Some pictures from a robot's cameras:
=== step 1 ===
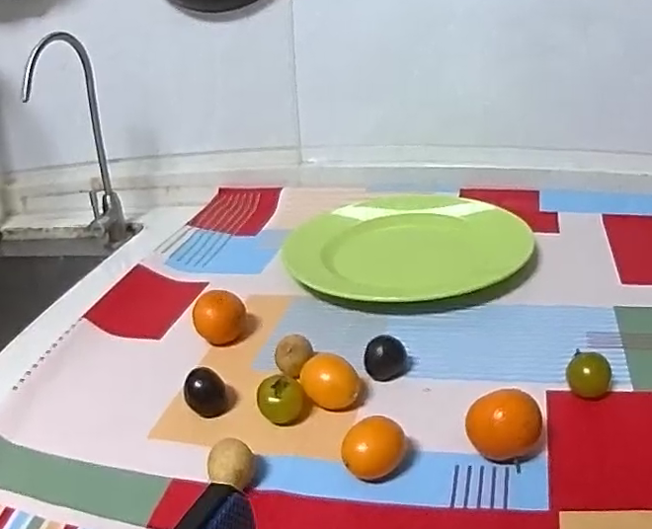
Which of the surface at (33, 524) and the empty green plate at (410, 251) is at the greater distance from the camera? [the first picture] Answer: The empty green plate at (410, 251).
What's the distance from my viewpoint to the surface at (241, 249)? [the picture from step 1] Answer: ~60.1 cm.
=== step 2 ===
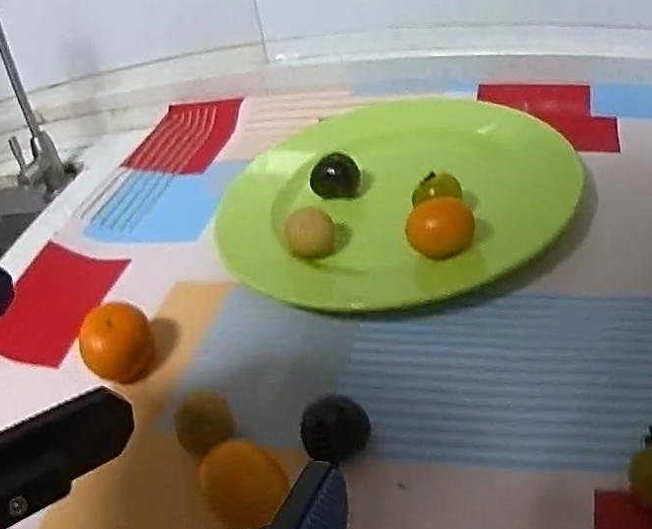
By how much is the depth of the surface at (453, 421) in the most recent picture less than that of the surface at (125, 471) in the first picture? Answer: 9.4 cm.
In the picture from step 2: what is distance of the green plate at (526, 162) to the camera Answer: ~35.1 cm.
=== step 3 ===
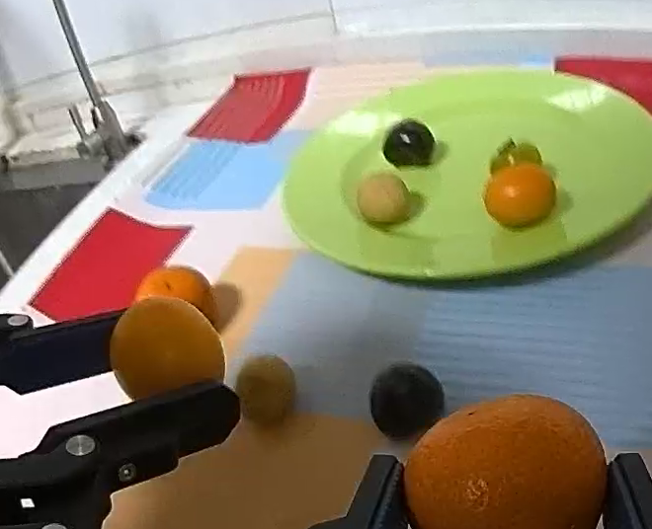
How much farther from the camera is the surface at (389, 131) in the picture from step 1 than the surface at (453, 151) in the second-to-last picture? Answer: 26.9 cm.
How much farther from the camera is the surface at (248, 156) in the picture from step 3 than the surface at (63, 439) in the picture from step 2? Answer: 32.7 cm.
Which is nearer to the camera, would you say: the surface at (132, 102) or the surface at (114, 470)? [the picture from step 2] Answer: The surface at (114, 470).
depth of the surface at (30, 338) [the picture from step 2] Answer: ~35.4 cm.
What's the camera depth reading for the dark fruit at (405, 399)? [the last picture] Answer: ~21.0 cm.
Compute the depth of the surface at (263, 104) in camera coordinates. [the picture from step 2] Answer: ~50.6 cm.
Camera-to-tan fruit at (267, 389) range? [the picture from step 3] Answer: ~23.6 cm.
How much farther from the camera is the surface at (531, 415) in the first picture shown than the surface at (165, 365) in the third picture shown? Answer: 12.7 cm.
